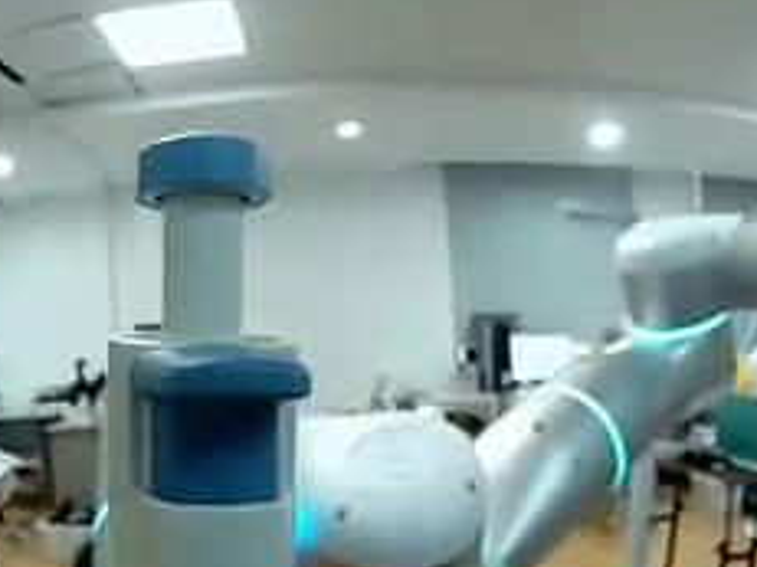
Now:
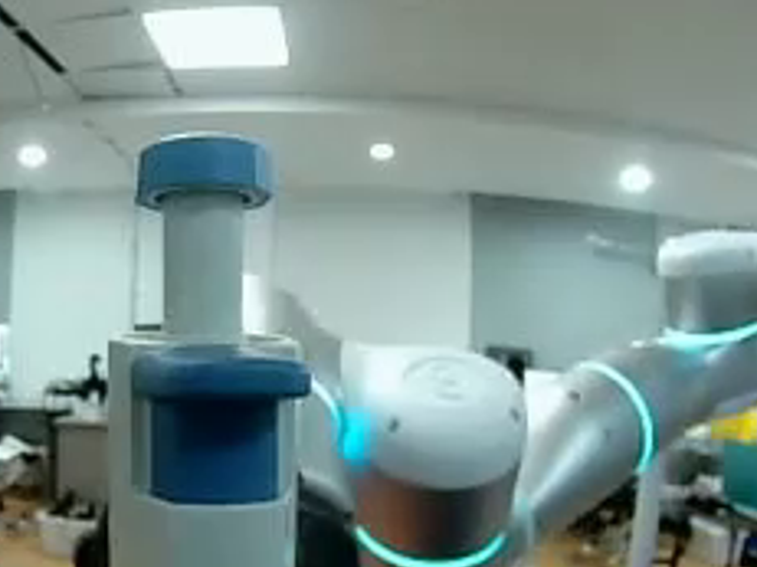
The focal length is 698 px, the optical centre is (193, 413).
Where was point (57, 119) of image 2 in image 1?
[20, 128]
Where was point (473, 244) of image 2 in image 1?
[448, 213]
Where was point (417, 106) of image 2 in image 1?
[381, 83]
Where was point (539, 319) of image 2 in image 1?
[521, 284]
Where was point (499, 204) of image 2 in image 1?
[472, 172]
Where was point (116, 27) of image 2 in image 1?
[70, 32]
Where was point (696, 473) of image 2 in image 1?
[690, 425]
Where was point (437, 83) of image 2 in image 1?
[397, 59]
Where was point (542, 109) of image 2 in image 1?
[505, 76]
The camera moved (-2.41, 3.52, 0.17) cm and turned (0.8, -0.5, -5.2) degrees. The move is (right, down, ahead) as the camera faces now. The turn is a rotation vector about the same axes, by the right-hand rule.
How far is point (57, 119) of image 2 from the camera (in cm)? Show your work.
In image 1: (20, 128)
Lens distortion: too large to triangulate
Depth ≈ 376.1 cm
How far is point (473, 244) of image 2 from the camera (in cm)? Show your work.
In image 1: (448, 213)
Lens distortion: too large to triangulate
Depth ≈ 502.2 cm
